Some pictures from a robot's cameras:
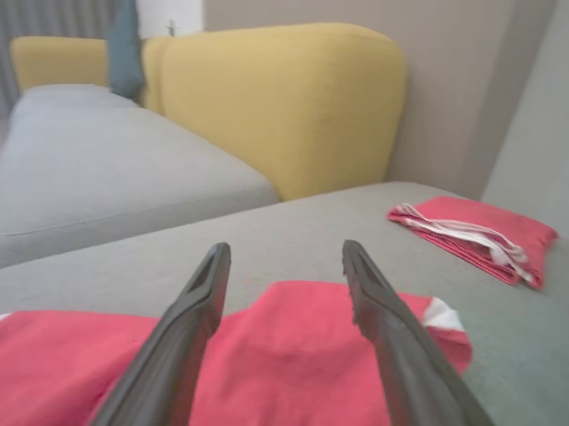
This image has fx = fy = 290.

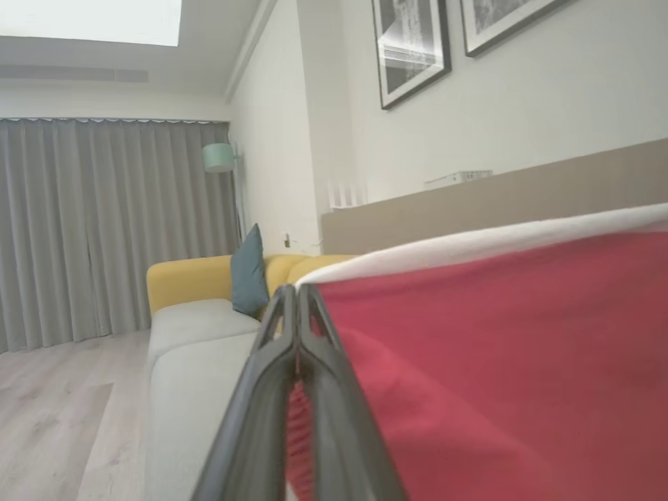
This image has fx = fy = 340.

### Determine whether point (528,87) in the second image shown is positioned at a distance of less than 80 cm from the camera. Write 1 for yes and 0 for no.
0

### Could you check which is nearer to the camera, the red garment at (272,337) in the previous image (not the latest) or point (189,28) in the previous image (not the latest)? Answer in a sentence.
Pretty sure it's the red garment at (272,337) in the previous image (not the latest).

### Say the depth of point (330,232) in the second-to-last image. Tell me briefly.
39.5 cm from the camera.

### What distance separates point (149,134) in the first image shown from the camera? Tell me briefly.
Estimated at 89.7 cm.

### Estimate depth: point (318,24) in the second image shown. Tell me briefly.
About 193.7 cm.

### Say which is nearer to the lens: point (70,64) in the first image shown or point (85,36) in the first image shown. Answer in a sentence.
Point (70,64) in the first image shown is nearer.

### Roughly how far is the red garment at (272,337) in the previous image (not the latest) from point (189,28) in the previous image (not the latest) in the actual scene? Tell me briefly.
Just about 207.2 cm.

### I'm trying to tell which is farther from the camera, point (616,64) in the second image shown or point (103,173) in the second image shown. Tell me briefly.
Looks like point (103,173) in the second image shown.

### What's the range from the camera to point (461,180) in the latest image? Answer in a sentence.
The depth is 111.7 cm.

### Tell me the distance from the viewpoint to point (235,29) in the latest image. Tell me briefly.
Depth: 264.3 cm.

